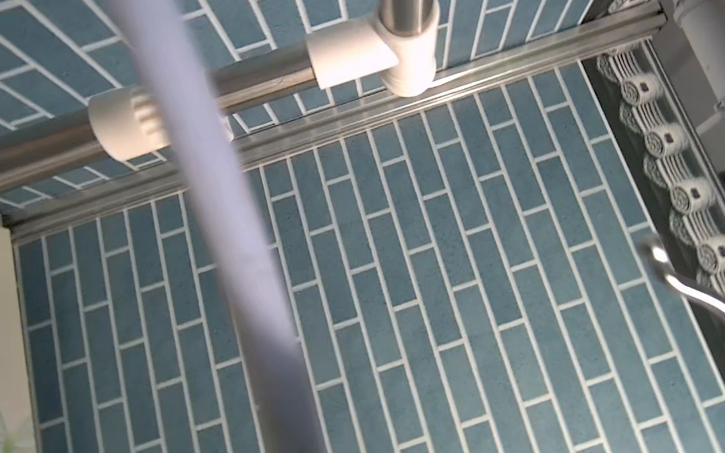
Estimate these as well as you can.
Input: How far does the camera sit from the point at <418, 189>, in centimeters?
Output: approximately 63.3 centimeters
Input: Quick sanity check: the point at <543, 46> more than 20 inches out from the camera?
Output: yes
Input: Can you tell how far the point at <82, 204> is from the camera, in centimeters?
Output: approximately 66.6 centimeters
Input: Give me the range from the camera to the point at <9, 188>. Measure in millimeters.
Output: approximately 222 millimeters
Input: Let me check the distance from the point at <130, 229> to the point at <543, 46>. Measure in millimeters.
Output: approximately 635 millimeters
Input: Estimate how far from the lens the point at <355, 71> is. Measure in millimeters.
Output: approximately 209 millimeters
